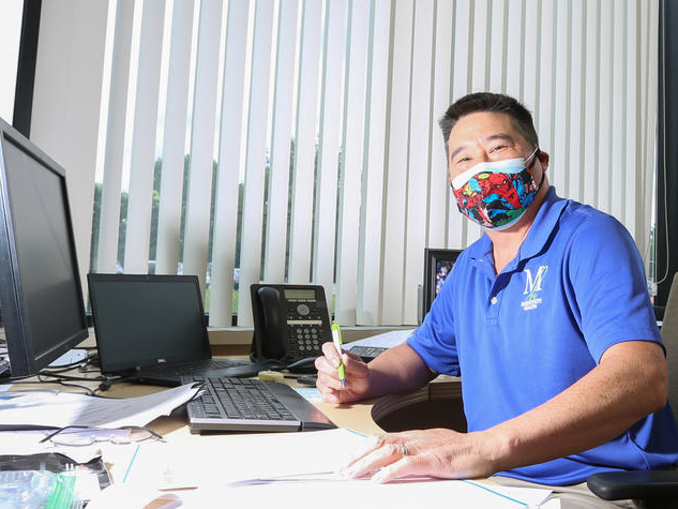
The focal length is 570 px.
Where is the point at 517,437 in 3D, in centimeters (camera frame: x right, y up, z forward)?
(25, -25, 79)

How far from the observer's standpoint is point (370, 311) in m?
2.21

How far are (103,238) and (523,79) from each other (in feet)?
6.32

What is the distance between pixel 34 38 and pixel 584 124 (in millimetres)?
2326

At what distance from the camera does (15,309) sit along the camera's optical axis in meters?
0.76

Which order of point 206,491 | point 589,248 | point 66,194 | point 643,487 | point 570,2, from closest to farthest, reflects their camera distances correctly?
point 206,491 < point 643,487 < point 589,248 < point 66,194 < point 570,2

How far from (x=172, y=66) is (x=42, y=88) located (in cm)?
40

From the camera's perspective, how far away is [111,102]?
177cm

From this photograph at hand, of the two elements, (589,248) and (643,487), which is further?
(589,248)

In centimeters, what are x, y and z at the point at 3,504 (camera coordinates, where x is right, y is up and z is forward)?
(-32, -24, 55)

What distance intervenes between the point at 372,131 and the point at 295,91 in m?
0.34

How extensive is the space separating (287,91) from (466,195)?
3.23ft

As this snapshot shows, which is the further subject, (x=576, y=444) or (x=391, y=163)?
(x=391, y=163)

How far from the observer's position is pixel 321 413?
1044 mm

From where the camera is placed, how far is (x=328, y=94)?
83.8 inches

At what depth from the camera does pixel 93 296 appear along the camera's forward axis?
1.37 meters

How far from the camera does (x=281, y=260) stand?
2.02 m

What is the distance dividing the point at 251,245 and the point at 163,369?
0.64 m

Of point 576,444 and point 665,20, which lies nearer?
point 576,444

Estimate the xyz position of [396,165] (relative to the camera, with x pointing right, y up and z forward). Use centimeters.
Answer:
(23, 36, 227)

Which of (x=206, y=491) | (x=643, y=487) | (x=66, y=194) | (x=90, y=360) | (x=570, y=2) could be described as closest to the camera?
(x=206, y=491)

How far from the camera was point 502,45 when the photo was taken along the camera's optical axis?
100.0 inches

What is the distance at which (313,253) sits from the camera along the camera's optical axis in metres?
2.11
